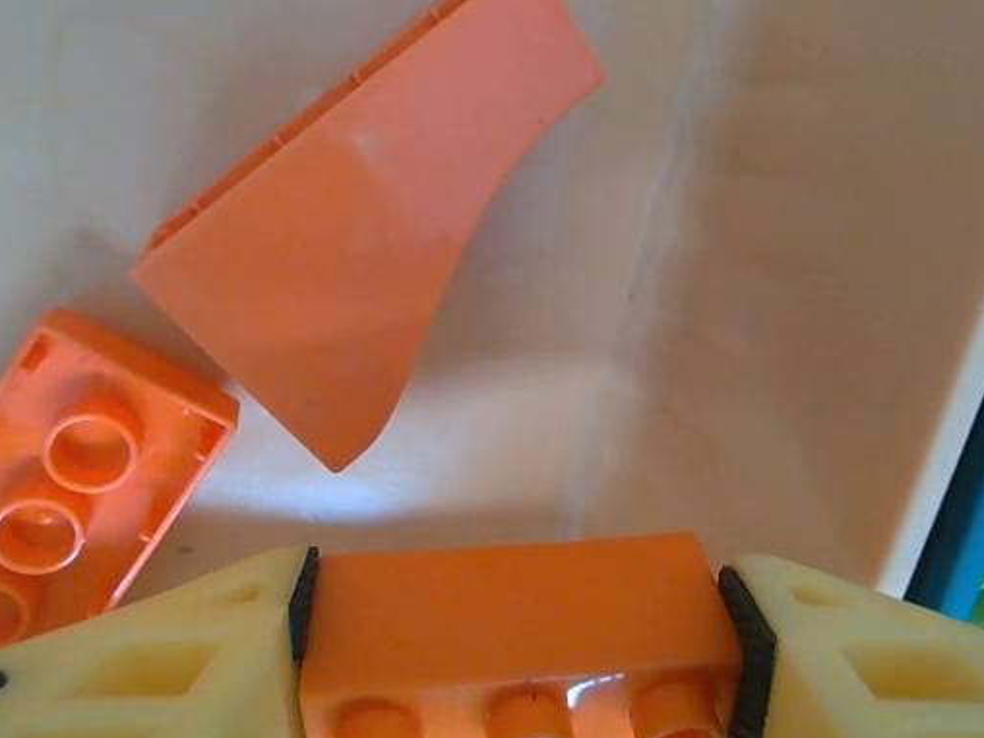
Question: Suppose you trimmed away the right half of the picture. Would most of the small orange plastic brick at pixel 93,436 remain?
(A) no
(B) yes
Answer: (B) yes

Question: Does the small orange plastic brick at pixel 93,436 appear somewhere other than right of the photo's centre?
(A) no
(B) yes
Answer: (B) yes

